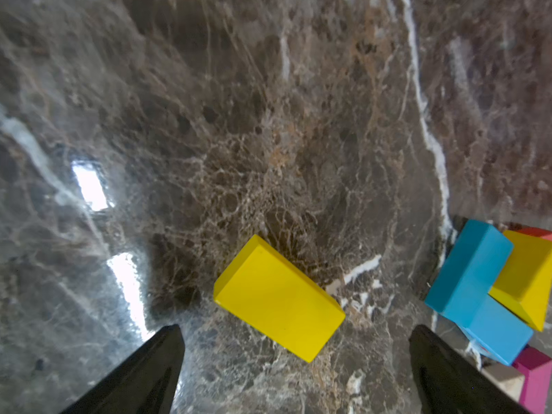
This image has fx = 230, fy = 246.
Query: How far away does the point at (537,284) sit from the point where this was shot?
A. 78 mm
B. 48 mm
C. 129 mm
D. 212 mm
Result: C
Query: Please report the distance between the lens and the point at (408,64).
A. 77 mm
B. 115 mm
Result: B
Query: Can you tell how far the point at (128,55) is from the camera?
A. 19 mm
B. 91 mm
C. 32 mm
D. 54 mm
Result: B
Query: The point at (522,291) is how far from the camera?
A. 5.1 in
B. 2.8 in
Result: A
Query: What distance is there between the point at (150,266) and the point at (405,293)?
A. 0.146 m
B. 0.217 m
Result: A
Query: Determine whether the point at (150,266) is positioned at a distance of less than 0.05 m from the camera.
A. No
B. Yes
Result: A
